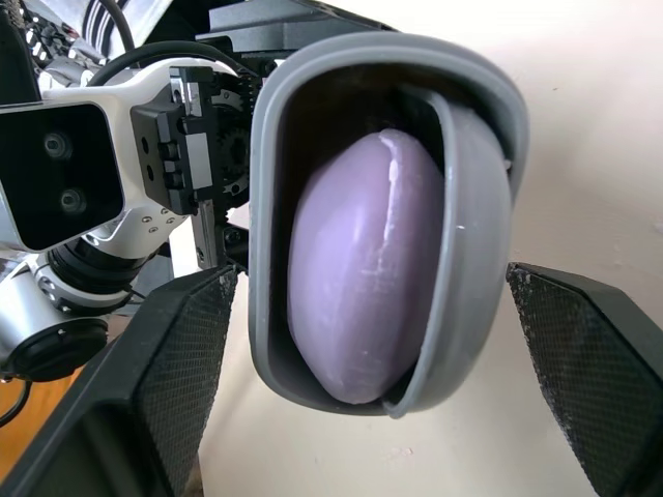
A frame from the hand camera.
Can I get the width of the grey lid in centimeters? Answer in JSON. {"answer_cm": 4.3}
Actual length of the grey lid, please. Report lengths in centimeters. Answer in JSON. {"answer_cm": 6.8}
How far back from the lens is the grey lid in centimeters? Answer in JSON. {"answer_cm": 6.7}
